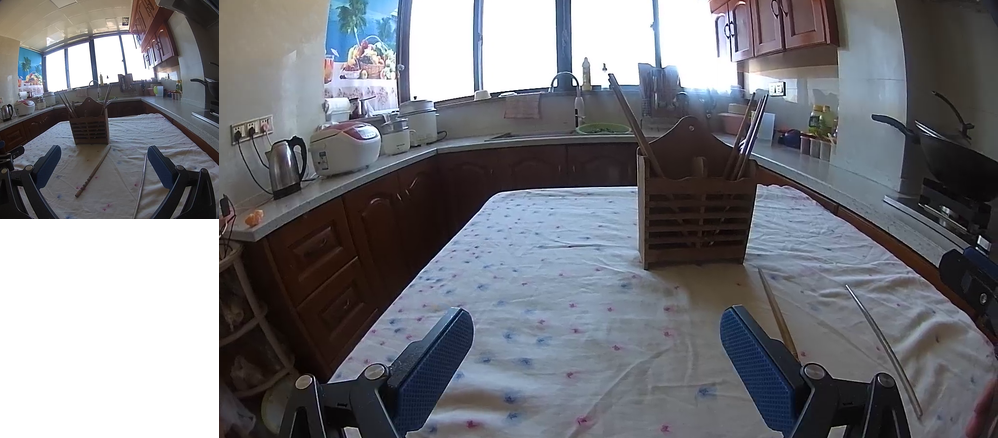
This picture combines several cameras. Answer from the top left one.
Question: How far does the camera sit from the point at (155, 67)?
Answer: 140.5 centimetres

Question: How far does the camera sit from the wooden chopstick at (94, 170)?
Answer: 24.3 centimetres

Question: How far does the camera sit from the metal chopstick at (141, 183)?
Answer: 18.0 centimetres

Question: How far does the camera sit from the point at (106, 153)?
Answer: 32.3 centimetres

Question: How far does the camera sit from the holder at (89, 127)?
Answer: 38.3 centimetres

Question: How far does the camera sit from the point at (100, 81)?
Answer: 206.1 centimetres

